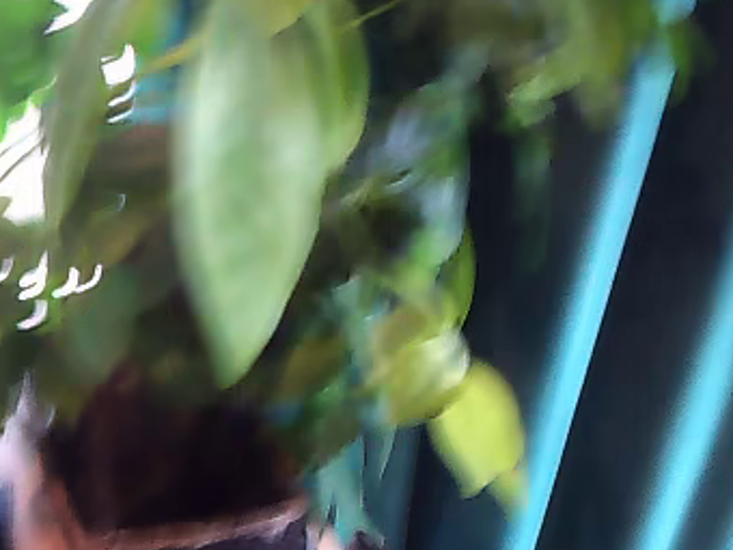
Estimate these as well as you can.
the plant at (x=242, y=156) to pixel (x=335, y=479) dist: 37 cm
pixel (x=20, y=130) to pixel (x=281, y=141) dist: 36 cm
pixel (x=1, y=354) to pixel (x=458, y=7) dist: 25 cm
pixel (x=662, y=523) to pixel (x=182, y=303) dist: 44 cm
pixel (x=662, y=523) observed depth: 72 cm
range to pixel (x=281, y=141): 22 cm
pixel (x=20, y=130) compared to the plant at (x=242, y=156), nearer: the plant at (x=242, y=156)
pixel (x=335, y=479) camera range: 56 cm
